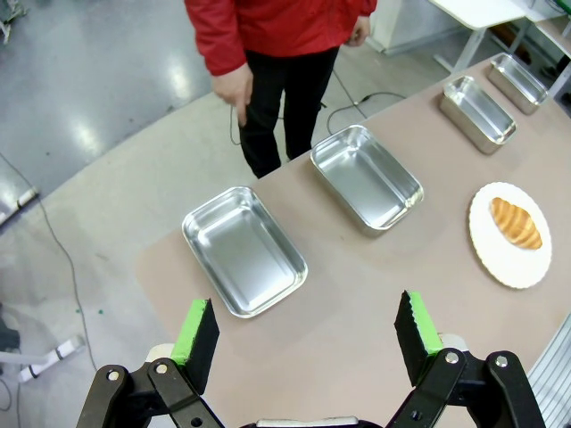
<question>Between the round white plate @ <518, 267> and the croissant, which one has the shorter length in reality?</question>
<answer>the croissant</answer>
<question>In this photo, which way must the round white plate @ <518, 267> travel vertically to reach the shallow rectangular stainless-steel pan @ <377, 191>: up or down?</question>
<answer>up</answer>
<question>When the round white plate @ <518, 267> is moved to the shallow rectangular stainless-steel pan @ <377, 191>, does it go right or left in the photo?</question>
<answer>left</answer>
